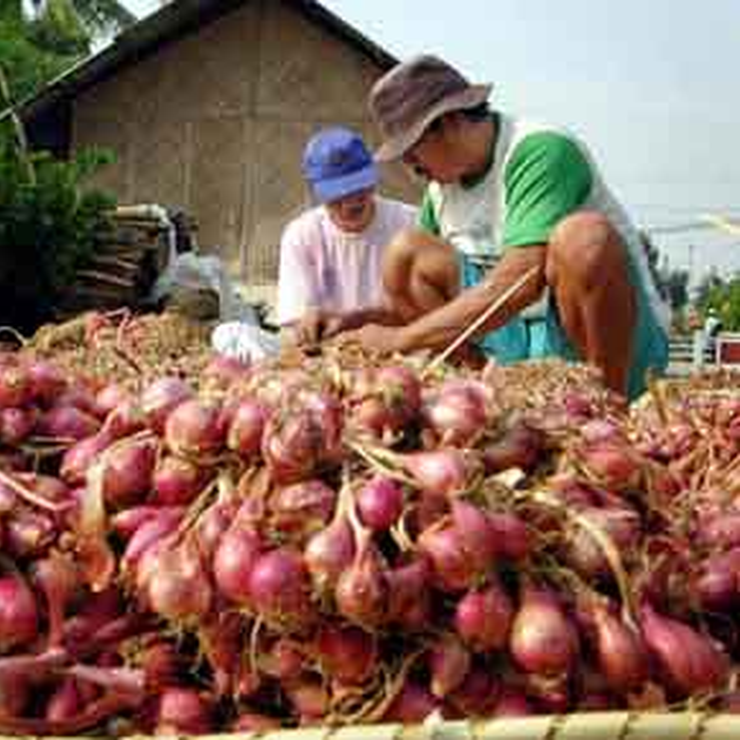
Estimate the distance between the camera and point (116, 590). (in metres) Tell me briefly.
Close to 3.00 m.
Which is the far one, point (470, 626) or the khaki bucket hat at (419, 100)? Tell me briefly.
the khaki bucket hat at (419, 100)
What's the camera depth reading for the man wearing bucket hat at (509, 238)? (in metres) Tell me briefly.
Its depth is about 4.80 m.
What's the distance between the man wearing bucket hat at (509, 238) and the khaki bucket hat at (419, 100)? (in metres) Tell me briefly.
About 0.39 m apart.
Give me the depth of point (19, 537). (in metres) Tell me briefly.
It's about 3.01 m away.
Depth to point (524, 575), please. (in metres) Tell me briefly.
2.85 m, roughly.
